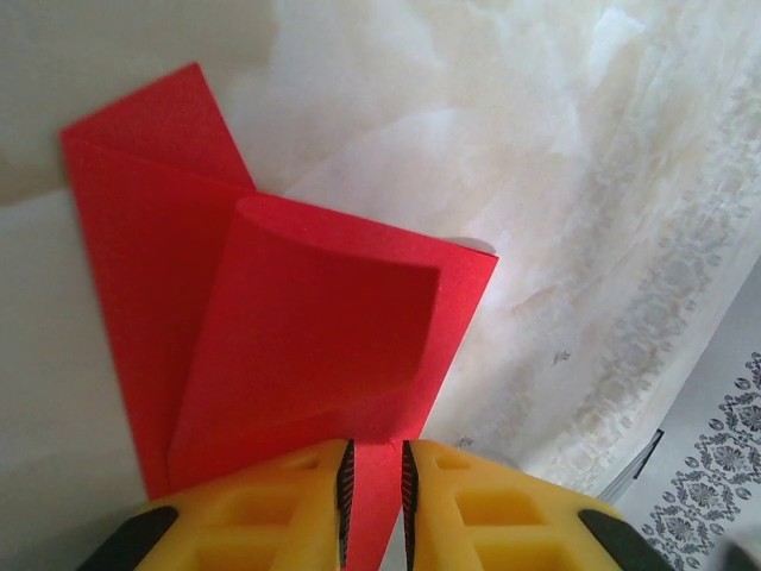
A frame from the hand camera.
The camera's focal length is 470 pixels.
Give the depth of the red paper at (276,326) relative to the camera. [mm] Roughly is fine. 65
Am I supposed to move up or down in my camera frame to point at the red paper at (276,326)? up
How far to the left or right of where the gripper is pointing is the red paper at (276,326)? [mm] Roughly is fine. Count right as positive. -14
